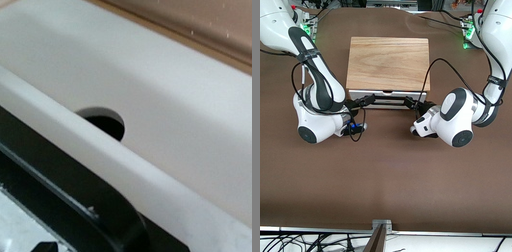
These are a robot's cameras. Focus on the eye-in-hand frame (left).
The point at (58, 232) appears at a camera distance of 16.6 cm.
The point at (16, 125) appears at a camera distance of 18.9 cm.
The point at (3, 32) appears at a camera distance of 30.7 cm.
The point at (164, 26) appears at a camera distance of 29.0 cm.
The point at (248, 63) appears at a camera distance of 24.9 cm.
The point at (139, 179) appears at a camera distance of 18.3 cm.
